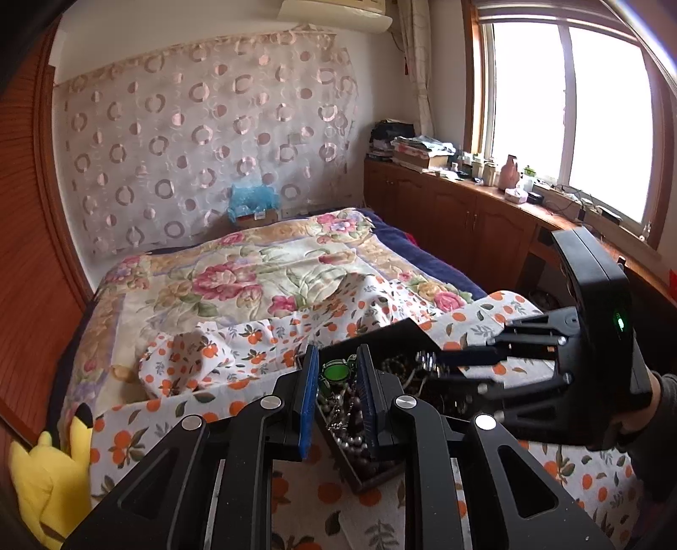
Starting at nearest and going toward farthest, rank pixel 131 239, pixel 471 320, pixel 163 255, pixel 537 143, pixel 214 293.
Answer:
pixel 471 320
pixel 214 293
pixel 163 255
pixel 537 143
pixel 131 239

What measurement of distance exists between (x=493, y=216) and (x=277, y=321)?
1206mm

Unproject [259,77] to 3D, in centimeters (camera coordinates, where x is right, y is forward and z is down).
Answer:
(-55.3, 131.5, -147.2)

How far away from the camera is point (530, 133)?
1.165m

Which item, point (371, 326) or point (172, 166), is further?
point (172, 166)

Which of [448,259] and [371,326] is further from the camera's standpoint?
[448,259]

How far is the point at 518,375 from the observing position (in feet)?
0.846

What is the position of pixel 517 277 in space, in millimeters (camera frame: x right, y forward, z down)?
(949, 1146, -53)

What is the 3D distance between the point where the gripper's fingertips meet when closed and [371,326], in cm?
48.5

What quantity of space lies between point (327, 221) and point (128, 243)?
1513 millimetres

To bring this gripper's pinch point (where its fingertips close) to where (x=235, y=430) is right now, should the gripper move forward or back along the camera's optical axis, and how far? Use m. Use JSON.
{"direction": "back", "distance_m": 0.070}

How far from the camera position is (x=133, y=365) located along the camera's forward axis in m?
0.534

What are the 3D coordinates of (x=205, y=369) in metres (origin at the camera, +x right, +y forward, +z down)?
(-0.284, 0.486, 0.174)

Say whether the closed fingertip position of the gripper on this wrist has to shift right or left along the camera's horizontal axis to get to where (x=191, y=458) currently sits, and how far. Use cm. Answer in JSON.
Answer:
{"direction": "left", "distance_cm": 3.7}

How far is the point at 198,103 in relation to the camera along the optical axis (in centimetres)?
123.3

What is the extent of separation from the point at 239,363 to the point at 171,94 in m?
1.778

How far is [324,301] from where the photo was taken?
2.500 ft

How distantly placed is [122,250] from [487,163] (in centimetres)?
264.8

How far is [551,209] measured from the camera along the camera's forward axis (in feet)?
3.581

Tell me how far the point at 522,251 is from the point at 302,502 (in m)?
1.382

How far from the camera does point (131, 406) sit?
20.8 centimetres

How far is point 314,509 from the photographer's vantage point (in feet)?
0.511

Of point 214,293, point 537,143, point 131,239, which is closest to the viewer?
point 214,293

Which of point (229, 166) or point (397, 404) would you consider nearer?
point (397, 404)

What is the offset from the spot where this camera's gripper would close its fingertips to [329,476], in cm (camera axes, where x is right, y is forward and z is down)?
(-0.7, 5.2, 12.8)

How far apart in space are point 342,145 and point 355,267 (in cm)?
136.8

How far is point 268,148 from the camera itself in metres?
1.671
